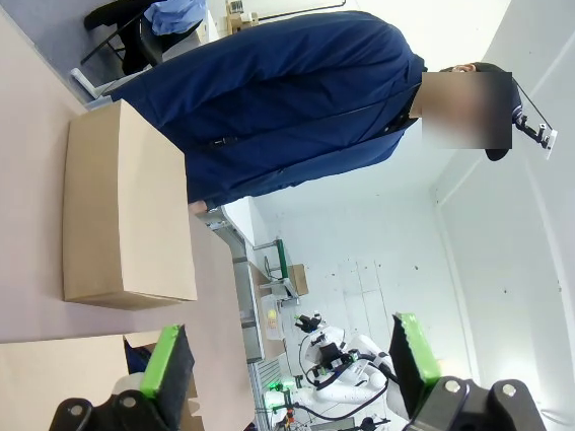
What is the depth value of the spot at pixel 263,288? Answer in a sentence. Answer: In camera coordinates, the spot at pixel 263,288 has a depth of 7.1 ft.
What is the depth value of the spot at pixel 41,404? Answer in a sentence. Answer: In camera coordinates, the spot at pixel 41,404 has a depth of 0.7 ft.
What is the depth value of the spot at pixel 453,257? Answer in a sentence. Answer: In camera coordinates, the spot at pixel 453,257 has a depth of 11.3 ft.
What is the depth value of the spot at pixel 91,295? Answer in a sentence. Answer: In camera coordinates, the spot at pixel 91,295 has a depth of 1.1 ft.
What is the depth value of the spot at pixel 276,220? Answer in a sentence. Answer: In camera coordinates, the spot at pixel 276,220 has a depth of 12.7 ft.
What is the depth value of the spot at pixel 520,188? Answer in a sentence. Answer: In camera coordinates, the spot at pixel 520,188 has a depth of 7.3 ft.
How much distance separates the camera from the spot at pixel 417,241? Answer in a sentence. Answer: The photo places the spot at pixel 417,241 at a depth of 11.9 ft.
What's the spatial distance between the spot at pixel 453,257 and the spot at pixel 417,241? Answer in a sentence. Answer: As the crow flies, the spot at pixel 453,257 to the spot at pixel 417,241 is 1.4 ft.
